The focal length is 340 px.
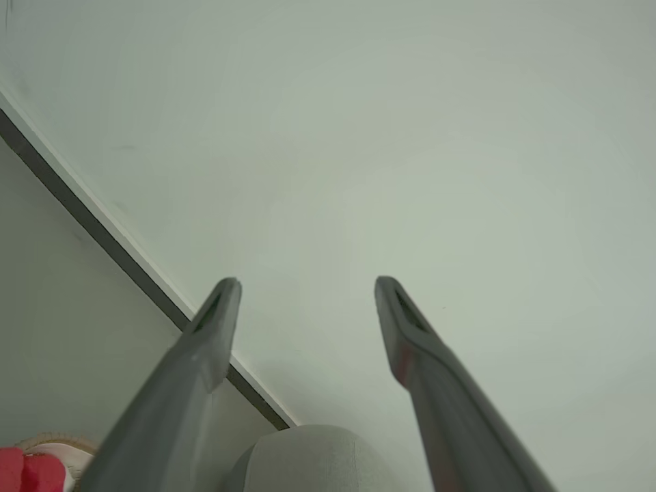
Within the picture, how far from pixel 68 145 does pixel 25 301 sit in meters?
0.286

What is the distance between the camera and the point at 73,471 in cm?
35.3

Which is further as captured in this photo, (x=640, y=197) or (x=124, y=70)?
(x=640, y=197)

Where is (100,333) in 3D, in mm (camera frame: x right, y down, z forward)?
(-426, 163, 580)

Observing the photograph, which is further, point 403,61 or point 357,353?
point 357,353

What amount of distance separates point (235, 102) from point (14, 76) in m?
0.378

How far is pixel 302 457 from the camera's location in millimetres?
608

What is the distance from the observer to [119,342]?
61.0cm

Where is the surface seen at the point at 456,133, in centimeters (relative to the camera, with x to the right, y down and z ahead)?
(22.1, -19.4, 60.1)

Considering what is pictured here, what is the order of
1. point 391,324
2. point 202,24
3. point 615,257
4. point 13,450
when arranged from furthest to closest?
point 615,257 > point 202,24 > point 13,450 > point 391,324

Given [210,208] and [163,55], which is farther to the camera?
[210,208]

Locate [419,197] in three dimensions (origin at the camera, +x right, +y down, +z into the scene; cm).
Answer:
(17.4, -9.1, 65.3)

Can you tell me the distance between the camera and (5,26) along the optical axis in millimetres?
475

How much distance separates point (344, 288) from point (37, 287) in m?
0.573

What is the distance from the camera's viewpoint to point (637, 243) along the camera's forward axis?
0.717 m

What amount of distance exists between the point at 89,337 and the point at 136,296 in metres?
0.152

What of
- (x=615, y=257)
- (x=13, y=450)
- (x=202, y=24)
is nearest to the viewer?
(x=13, y=450)

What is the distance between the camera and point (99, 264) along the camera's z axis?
0.641 meters

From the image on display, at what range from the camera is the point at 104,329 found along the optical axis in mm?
591

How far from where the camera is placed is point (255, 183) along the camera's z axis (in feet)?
2.042

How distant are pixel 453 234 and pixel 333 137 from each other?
1.022 feet

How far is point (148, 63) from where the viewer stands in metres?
0.519

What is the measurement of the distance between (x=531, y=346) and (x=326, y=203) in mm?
639
